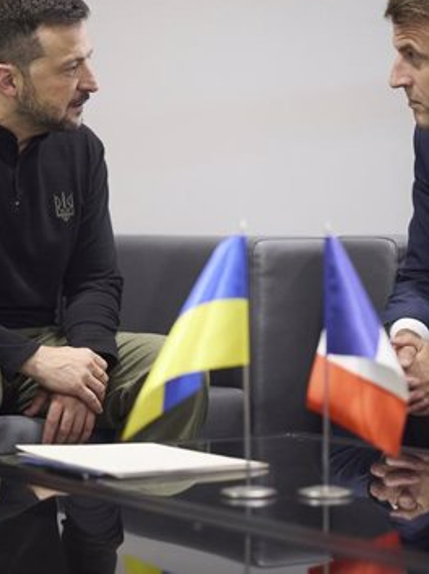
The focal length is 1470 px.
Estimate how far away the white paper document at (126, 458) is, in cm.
209.0
